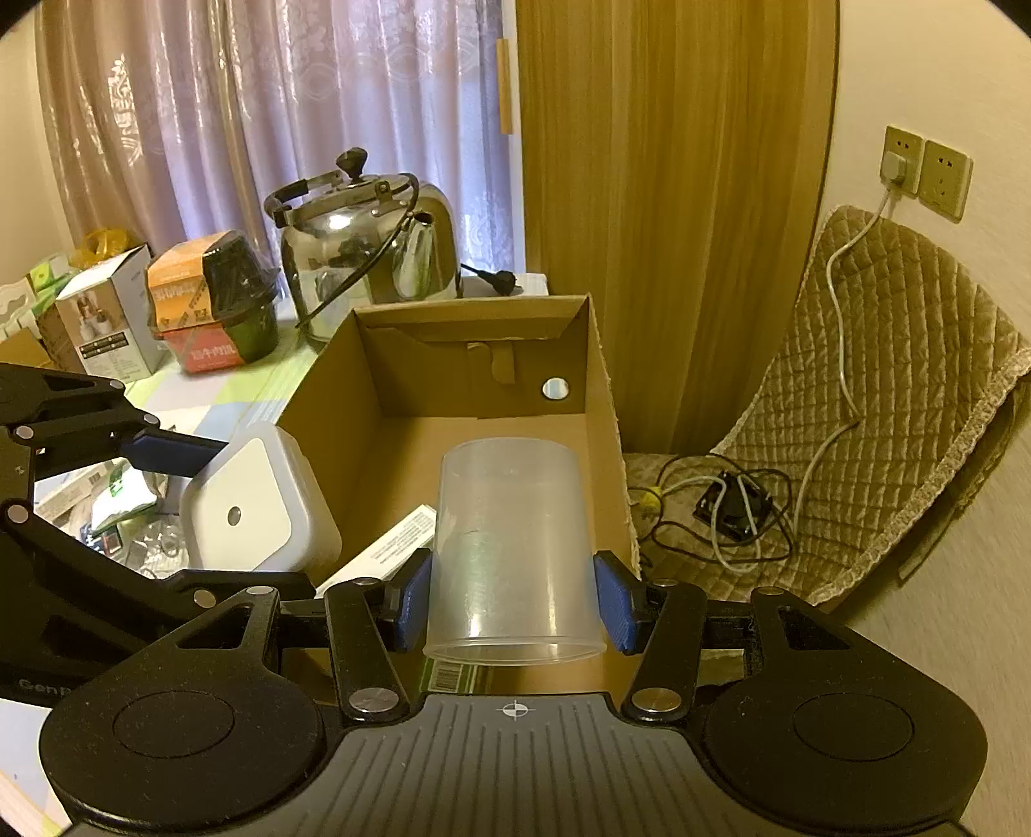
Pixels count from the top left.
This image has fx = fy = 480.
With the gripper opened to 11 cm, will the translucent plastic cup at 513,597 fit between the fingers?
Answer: Yes.
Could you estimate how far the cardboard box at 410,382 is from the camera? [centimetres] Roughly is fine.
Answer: Depth: 45 cm.
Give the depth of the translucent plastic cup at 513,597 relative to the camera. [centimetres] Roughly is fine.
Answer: 12 cm from the camera.
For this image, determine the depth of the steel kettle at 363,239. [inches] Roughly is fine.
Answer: Roughly 18 in.
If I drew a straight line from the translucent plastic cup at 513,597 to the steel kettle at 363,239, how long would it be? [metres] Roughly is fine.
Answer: My estimate is 0.47 m.
